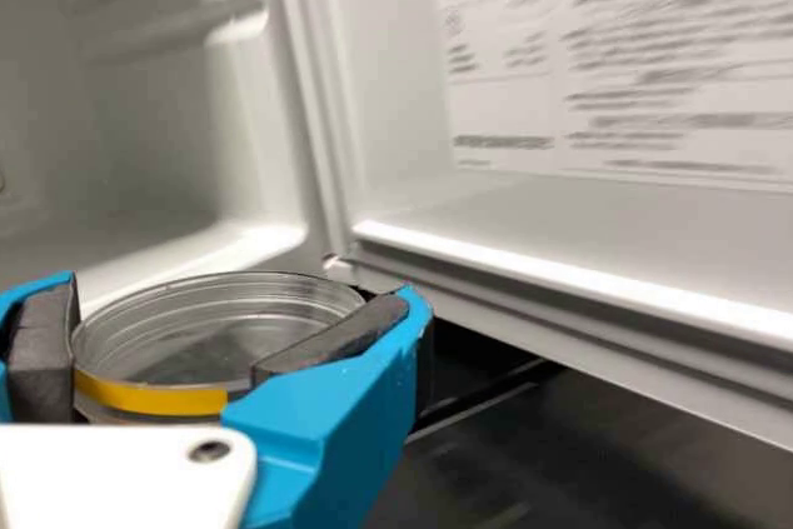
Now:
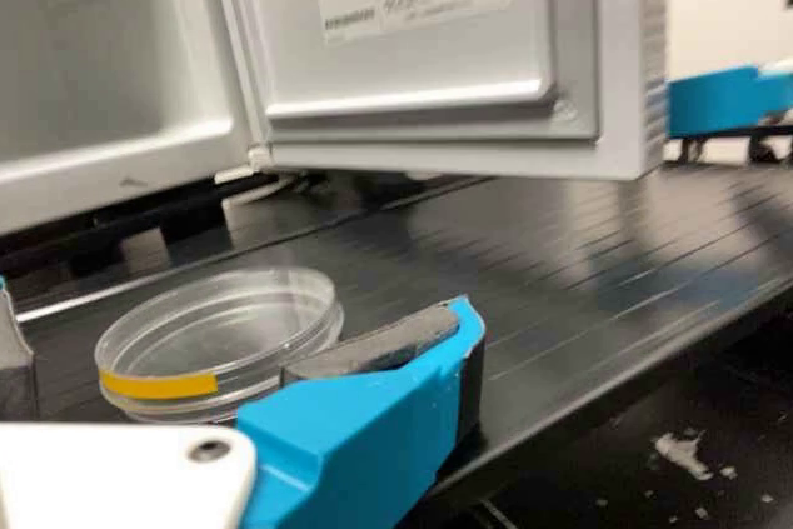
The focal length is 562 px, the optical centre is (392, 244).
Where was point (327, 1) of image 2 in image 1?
[462, 109]
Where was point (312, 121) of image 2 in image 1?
[421, 258]
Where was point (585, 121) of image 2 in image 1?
out of view
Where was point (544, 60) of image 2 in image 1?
out of view
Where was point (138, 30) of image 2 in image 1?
[188, 97]
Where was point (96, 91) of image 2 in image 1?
[137, 158]
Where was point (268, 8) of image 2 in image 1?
[366, 96]
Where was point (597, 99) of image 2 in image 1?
out of view
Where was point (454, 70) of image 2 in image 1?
[703, 266]
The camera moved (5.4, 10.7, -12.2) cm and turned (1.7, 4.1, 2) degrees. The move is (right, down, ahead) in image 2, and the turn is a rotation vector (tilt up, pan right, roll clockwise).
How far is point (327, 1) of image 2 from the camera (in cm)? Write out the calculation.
Same point in image 1: (462, 109)
Lens distortion: small
Without the rotation = (462, 109) rotated by (-1.7, -4.1, -2) degrees = (417, 126)
Parallax in y = 126 − 1 = 125 px
Pixels from centre = 126 − 244 = -118 px
Depth = (focal length × move down − pixels from centre × move ahead) / parallax = (562 × 10.7 − (-118) × (-12.2)) / 125 = (6013.4 − 1439.6) / 125 = 4573.8 / 125 = 36.6 cm
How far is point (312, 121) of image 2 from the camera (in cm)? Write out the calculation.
Same point in image 1: (421, 258)
Lens distortion: small
Without the rotation = (421, 258) rotated by (-1.7, -4.1, -2) degrees = (382, 274)
Parallax in y = 274 − 121 = 153 px
Pixels from centre = 274 − 244 = 30 px
Depth = (focal length × move down − pixels from centre × move ahead) / parallax = (562 × 10.7 − 30 × (-12.2)) / 153 = (6013.4 − (-366)) / 153 = 6379.4 / 153 = 41.7 cm
